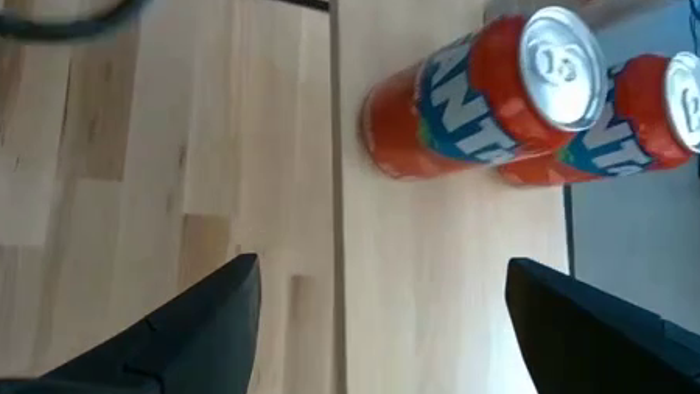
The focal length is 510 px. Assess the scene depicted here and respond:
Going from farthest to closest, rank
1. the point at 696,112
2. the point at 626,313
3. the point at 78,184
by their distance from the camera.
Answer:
the point at 78,184 → the point at 696,112 → the point at 626,313

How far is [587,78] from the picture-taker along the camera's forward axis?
217 mm

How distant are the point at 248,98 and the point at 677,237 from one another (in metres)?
2.479

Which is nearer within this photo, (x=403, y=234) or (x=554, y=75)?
(x=554, y=75)

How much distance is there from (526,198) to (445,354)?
0.129 metres

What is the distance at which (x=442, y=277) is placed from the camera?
0.320 metres

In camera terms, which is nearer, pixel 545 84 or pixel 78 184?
pixel 545 84

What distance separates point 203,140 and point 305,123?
0.094m

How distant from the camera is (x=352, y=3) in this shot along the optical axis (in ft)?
1.014

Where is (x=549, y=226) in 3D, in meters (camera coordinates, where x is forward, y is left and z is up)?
(0.377, -0.149, -0.022)

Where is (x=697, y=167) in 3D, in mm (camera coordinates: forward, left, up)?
(2471, -1719, 146)

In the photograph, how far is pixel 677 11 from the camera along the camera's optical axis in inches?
100.38

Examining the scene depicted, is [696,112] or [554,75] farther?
[696,112]

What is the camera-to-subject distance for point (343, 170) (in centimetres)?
29.3

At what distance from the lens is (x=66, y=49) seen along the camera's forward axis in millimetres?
358

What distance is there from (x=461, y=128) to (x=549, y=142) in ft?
0.124

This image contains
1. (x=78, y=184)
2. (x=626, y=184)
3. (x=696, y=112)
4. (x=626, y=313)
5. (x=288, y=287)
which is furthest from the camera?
(x=626, y=184)

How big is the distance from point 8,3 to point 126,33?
0.076 m

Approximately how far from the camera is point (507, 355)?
34.0 centimetres

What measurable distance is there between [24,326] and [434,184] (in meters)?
0.283

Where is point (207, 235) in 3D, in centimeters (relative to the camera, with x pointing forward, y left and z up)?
(39.5, 11.1, -3.0)

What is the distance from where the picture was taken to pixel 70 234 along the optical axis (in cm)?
34.7

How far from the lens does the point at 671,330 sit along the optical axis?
72mm
